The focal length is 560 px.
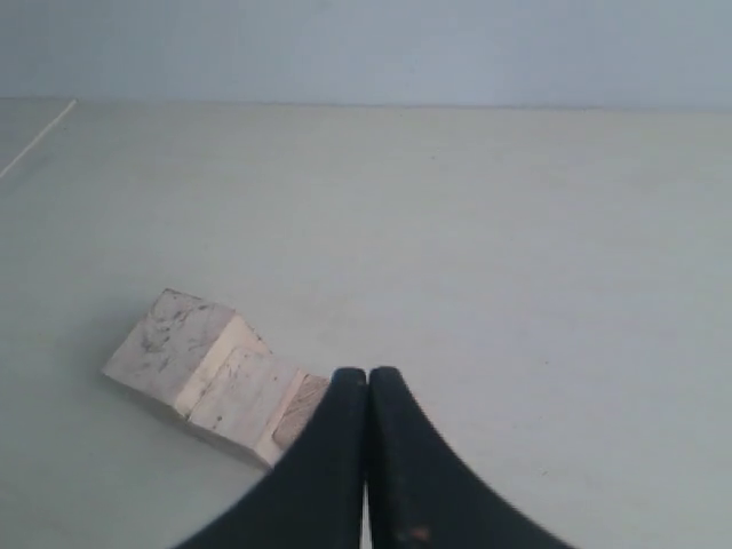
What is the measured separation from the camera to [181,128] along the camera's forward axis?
75.2 centimetres

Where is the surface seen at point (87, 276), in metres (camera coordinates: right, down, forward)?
(-0.298, 0.025, 0.613)

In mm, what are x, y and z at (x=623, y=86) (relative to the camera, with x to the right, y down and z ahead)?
(231, -149, 507)

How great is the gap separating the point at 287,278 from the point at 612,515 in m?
0.32

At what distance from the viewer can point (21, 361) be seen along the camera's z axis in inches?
21.94

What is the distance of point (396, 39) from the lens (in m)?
0.58

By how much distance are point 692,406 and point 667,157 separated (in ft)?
0.76

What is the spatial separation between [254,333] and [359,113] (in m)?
0.32

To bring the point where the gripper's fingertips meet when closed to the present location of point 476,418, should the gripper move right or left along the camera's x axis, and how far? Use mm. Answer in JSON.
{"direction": "right", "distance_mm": 79}

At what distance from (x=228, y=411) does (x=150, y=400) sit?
78 millimetres

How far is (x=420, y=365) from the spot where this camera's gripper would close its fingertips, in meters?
0.32

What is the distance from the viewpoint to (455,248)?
0.49 meters

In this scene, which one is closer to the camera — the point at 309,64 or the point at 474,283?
the point at 474,283

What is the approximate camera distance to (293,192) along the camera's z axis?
0.60 meters

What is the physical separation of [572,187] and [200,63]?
48.9cm

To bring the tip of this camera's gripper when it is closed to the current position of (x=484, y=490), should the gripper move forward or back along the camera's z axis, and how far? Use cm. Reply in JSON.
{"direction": "back", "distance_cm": 4.6}

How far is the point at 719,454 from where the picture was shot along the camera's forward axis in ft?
1.12

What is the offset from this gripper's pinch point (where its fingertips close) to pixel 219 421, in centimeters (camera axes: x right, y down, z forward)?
(-9.9, 8.4, 26.9)

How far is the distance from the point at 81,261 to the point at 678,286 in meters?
0.58

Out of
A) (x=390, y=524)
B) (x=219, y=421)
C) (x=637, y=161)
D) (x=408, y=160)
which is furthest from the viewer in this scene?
(x=408, y=160)

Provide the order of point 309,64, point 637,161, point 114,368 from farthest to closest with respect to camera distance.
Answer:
1. point 309,64
2. point 637,161
3. point 114,368

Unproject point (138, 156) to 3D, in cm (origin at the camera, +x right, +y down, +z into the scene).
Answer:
(-29.3, -12.6, 73.9)

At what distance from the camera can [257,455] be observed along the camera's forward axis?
0.37 meters

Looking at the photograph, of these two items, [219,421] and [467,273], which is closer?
[219,421]

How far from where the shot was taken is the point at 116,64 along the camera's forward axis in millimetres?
795

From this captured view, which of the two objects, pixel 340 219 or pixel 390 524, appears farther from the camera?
pixel 340 219

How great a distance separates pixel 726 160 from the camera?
0.48 m
